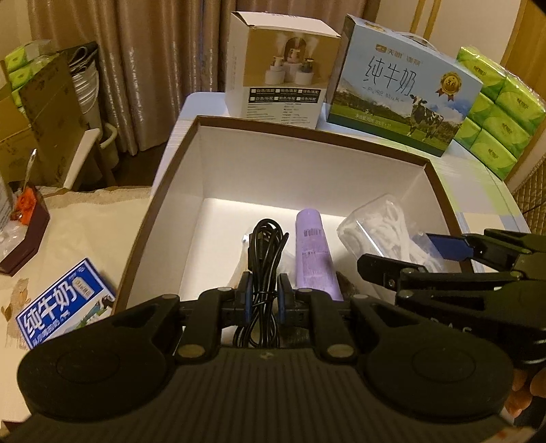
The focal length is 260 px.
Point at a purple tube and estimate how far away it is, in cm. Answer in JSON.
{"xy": [312, 252], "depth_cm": 25.0}
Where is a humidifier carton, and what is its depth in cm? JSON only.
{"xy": [280, 65], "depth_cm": 29.3}
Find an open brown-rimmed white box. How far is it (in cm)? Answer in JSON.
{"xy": [307, 136], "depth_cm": 22.7}
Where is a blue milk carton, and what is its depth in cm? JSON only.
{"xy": [403, 89], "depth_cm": 35.8}
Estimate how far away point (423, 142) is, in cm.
43.1
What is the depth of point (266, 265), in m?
0.152
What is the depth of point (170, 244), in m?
0.193
